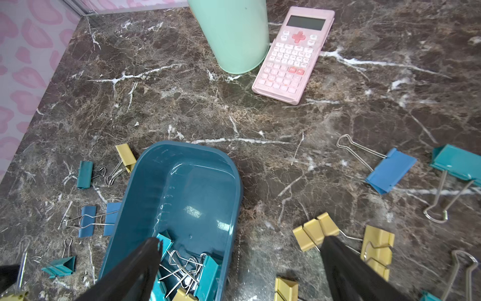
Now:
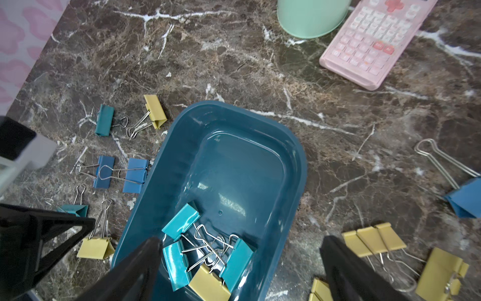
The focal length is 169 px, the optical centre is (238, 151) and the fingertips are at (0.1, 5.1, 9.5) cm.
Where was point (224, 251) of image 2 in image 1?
[197, 271]
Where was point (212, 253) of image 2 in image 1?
[187, 275]
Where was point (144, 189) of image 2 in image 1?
[115, 228]
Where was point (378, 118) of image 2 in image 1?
[305, 125]
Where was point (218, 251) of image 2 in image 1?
[192, 272]
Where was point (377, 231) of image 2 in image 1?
[319, 221]
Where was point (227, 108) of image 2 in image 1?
[176, 145]
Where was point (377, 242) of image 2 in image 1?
[318, 231]
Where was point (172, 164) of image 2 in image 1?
[141, 201]
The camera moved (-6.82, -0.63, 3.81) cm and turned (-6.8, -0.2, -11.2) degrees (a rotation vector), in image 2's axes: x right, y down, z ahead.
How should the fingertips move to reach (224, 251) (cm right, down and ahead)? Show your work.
Same point in image 1: (197, 271)
Lens distortion: small
Corrected for the turn = (197, 271) rotated by (6.8, 0.2, 11.2) degrees = (181, 234)
Disparity in x = 181 − 224 = -43 px
Pixels from centre = 181 − 238 = -57 px
Depth = (focal length × move right − pixels from centre × move ahead) / disparity = (169 × (-6.82) − (-57) × 3.81) / (-43) = (-1152.58 − (-217.17)) / (-43) = -935.41 / (-43) = 21.8 cm
Right of the camera ≈ -1.9 cm
Down from the camera ≈ 12.2 cm
Offset = (right, down, depth) − fingertips = (-1.9, 12.2, 21.8) − (0.1, 5.1, 9.5) = (-2.0, 7.1, 12.3) cm
Would the fingertips close on that exact spot? no
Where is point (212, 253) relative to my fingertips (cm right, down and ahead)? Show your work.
Same point in image 1: (187, 275)
Lens distortion: small
Corrected for the turn = (187, 275) rotated by (6.8, 0.2, 11.2) degrees = (172, 236)
Disparity in x = 172 − 212 = -40 px
Pixels from centre = 172 − 238 = -66 px
Depth = (focal length × move right − pixels from centre × move ahead) / disparity = (169 × (-6.82) − (-66) × 3.81) / (-40) = (-1152.58 − (-251.46)) / (-40) = -901.12 / (-40) = 22.5 cm
Right of the camera ≈ -3.5 cm
Down from the camera ≈ 12.7 cm
Offset = (right, down, depth) − fingertips = (-3.5, 12.7, 22.5) − (0.1, 5.1, 9.5) = (-3.6, 7.6, 13.0) cm
Would the fingertips close on that exact spot? no
